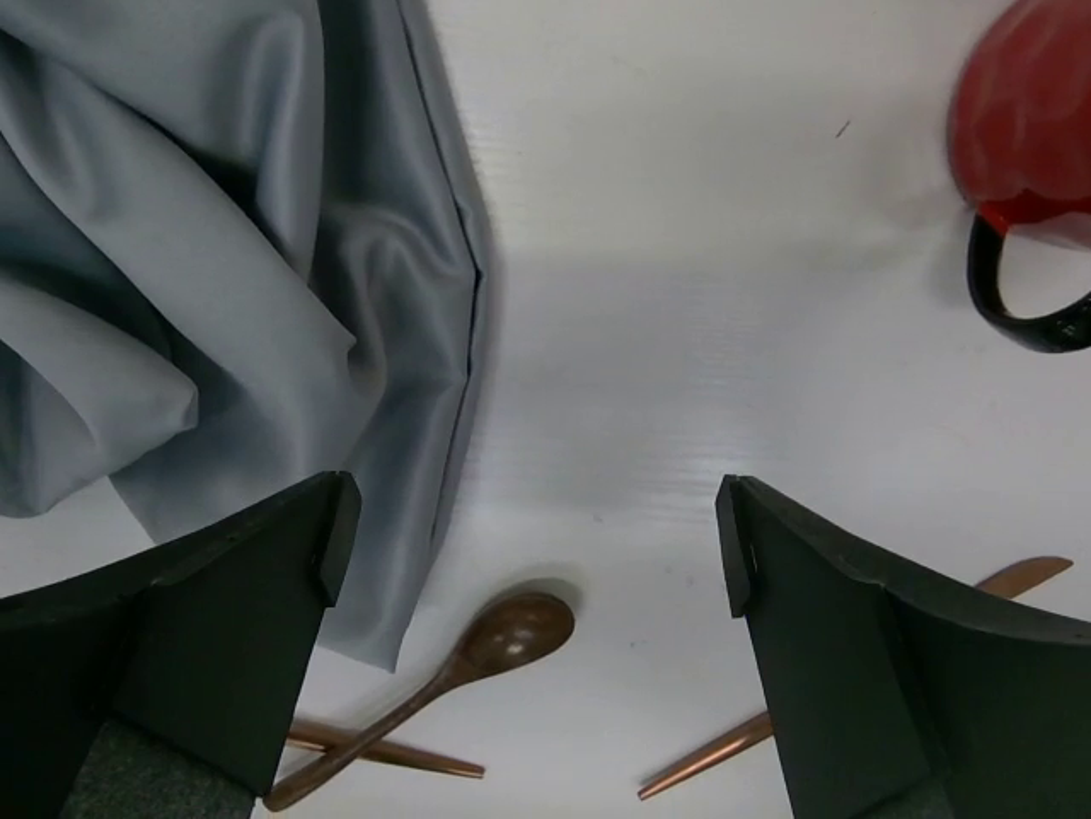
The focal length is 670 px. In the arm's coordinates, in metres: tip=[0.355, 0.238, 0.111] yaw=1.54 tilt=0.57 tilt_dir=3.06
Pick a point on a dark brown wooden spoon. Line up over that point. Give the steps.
Dark brown wooden spoon: at (520, 630)
Where the gripper would land: (538, 380)
Offset right in the image ~ -0.008 m
Offset up in the image ~ -0.098 m
Image right, in the arm's axes = (cos(yaw), sin(yaw)) = (cos(1.54), sin(1.54)) = (0.031, 1.000)
Image up, in the arm's axes = (-sin(yaw), cos(yaw)) = (-1.000, 0.031)
Move = offset right * image right + offset up * image up = -0.008 * (0.031, 1.000) + (-0.098) * (-1.000, 0.031) = (0.098, -0.011) m
Goal = tip + move = (0.355, 0.238) + (0.098, -0.011) = (0.453, 0.227) m
Distance to move = sqrt(0.098**2 + (-0.011)**2) = 0.099 m
Lined up before moving (within 0.02 m)? 0.099 >= 0.02, so no
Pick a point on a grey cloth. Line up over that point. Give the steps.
Grey cloth: at (244, 231)
Where the gripper would land: (538, 380)
Offset right in the image ~ -0.074 m
Offset up in the image ~ 0.054 m
Image right, in the arm's axes = (cos(yaw), sin(yaw)) = (cos(1.54), sin(1.54)) = (0.031, 1.000)
Image up, in the arm's axes = (-sin(yaw), cos(yaw)) = (-1.000, 0.031)
Move = offset right * image right + offset up * image up = -0.074 * (0.031, 1.000) + 0.054 * (-1.000, 0.031) = (-0.056, -0.072) m
Goal = tip + move = (0.355, 0.238) + (-0.056, -0.072) = (0.299, 0.166) m
Distance to move = sqrt((-0.056)**2 + (-0.072)**2) = 0.091 m
Lined up before moving (within 0.02 m)? 0.091 >= 0.02, so no
